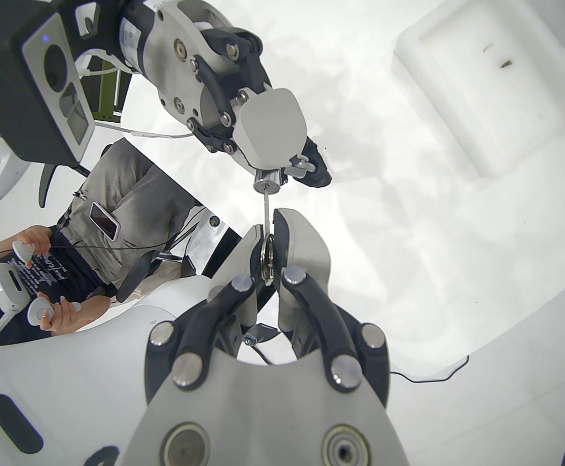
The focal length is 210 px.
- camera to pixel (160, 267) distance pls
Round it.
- It's roughly 95 cm from the lens.
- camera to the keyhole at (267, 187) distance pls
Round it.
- It's roughly 14 cm from the lens.
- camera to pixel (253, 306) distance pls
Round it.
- It's roughly 9 cm from the lens.
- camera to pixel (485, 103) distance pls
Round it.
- It's roughly 28 cm from the lens.
